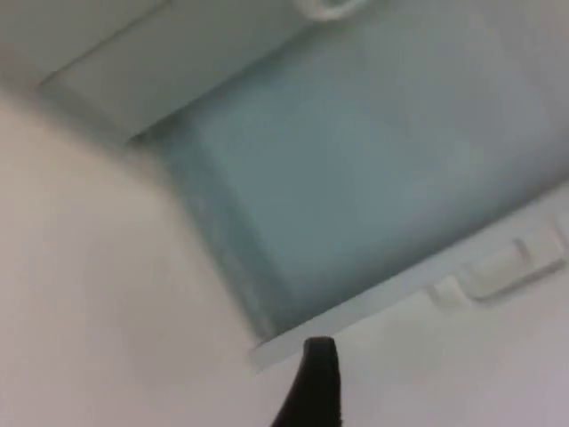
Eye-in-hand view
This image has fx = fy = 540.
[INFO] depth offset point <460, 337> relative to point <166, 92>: 2.4 inches.
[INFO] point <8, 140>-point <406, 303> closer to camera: Point <406, 303>.
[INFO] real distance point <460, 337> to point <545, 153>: 5.2 inches.
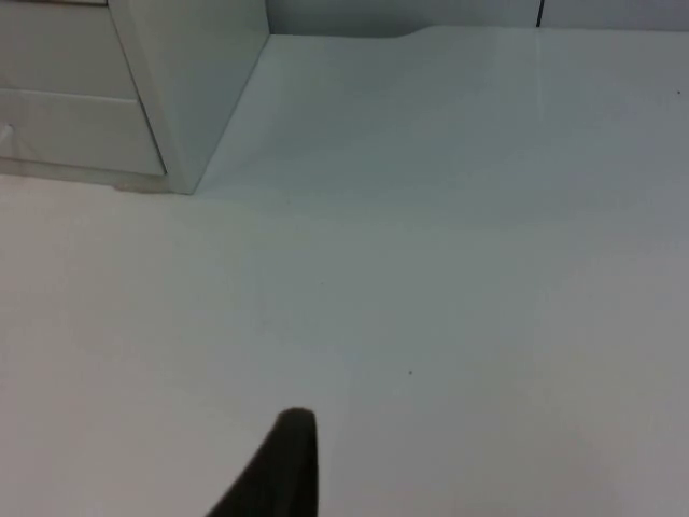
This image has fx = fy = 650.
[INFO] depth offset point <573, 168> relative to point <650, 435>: 6.3 inches.
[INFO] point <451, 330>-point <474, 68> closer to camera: Point <451, 330>.
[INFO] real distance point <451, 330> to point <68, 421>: 10.7 inches.
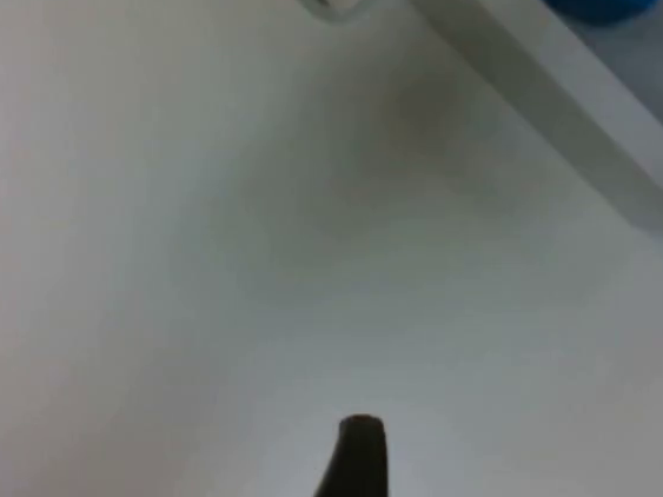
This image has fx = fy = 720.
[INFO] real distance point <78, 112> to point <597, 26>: 7.4 inches.
